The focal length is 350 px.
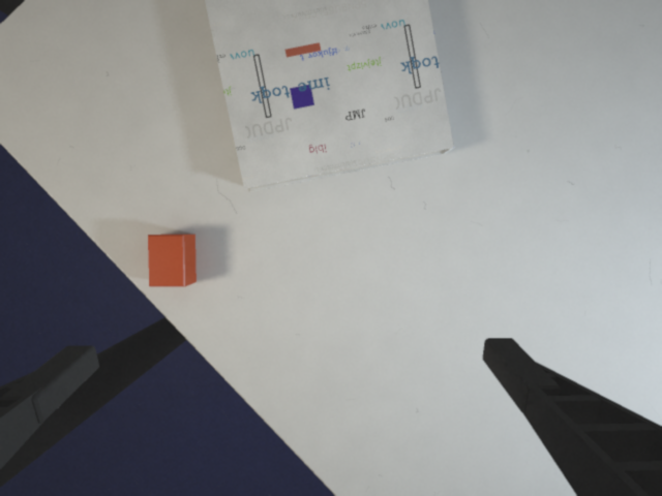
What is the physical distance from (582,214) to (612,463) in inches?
11.45

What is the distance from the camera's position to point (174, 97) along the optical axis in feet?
0.919

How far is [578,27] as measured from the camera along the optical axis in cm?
28.0

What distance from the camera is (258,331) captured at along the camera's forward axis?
0.956 ft

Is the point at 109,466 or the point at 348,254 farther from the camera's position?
the point at 109,466

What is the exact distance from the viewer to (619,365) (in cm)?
29.6

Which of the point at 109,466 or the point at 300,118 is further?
the point at 109,466

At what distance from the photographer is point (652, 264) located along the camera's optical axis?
29.1 cm

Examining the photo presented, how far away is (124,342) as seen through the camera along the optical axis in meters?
0.754

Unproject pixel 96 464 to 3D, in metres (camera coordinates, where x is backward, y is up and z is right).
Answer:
(-1.202, -0.745, -0.805)

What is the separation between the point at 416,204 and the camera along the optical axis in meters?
0.287

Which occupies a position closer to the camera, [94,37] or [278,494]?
[94,37]

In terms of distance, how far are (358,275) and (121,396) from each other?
4.128 ft

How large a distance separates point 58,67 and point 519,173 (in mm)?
380

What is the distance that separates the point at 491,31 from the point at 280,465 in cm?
134.6

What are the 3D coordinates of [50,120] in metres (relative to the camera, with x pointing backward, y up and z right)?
(-0.280, 0.102, -0.225)

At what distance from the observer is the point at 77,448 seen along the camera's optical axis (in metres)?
1.198
